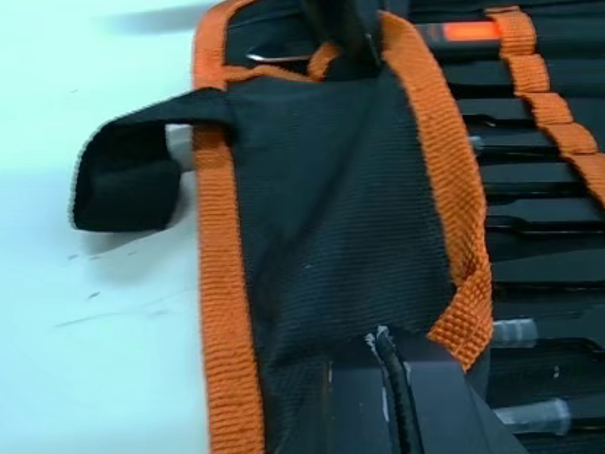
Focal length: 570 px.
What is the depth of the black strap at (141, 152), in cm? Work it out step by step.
Real span ~ 2.0 cm
Edge pixels: (102, 126), (179, 178)
Apparent span = sqrt((179 - 102)**2 + (178 - 126)**2) = 93 px
Distance from the camera = focal length * real span / apparent span = 570 * 2.0 / 93 = 12.3 cm
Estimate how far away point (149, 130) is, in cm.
13.3
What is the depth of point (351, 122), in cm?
14.2
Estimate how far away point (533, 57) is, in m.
0.17
